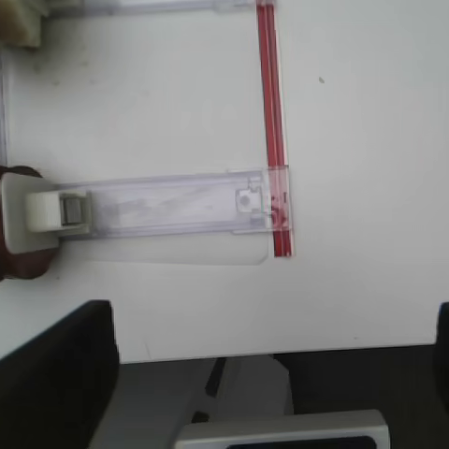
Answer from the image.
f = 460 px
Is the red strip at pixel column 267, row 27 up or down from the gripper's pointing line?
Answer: up
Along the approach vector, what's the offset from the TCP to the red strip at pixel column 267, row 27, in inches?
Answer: 7.7 inches
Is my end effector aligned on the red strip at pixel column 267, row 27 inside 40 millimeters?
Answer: no
